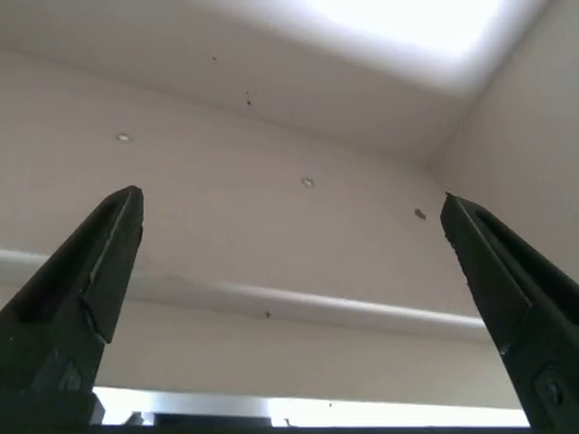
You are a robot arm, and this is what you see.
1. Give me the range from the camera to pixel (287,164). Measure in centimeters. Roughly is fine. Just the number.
23
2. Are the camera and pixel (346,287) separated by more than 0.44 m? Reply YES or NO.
NO
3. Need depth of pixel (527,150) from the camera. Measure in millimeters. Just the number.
223
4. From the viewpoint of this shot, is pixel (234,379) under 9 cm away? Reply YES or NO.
NO
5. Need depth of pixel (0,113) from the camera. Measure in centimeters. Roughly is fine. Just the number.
17
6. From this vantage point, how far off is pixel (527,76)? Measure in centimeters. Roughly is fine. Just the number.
23
